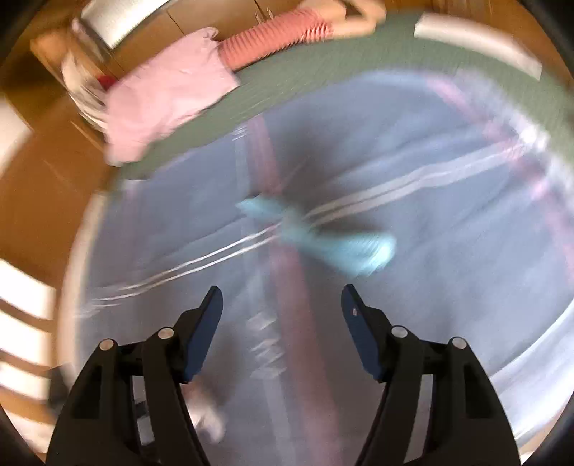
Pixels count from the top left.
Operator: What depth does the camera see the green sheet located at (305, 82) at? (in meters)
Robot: 0.399 m
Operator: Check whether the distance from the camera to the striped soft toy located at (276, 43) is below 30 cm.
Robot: no
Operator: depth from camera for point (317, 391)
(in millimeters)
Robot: 151 mm
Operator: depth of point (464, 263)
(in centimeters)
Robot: 14.8 cm
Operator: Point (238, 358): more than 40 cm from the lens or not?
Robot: no
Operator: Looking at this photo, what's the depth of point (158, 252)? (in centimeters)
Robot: 31.2 cm
